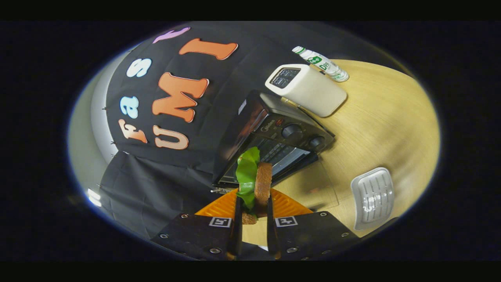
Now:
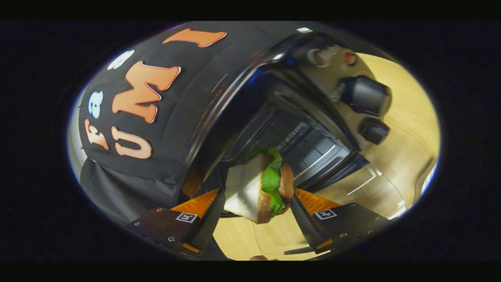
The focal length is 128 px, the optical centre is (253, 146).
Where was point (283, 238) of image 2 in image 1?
hidden
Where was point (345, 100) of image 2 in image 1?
[284, 136]
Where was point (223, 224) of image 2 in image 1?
hidden
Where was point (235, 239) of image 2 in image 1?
hidden
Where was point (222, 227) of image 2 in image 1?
hidden
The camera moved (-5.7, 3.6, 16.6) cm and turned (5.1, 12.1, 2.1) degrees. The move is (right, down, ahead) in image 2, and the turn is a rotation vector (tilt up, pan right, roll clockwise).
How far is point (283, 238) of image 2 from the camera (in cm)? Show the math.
Match in image 1: hidden, so can't triangulate
Estimated depth: about 19.8 cm
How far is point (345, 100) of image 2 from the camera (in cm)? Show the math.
Match in image 1: (284, 136)
Lens distortion: too large to triangulate
Estimated depth: about 6.6 cm
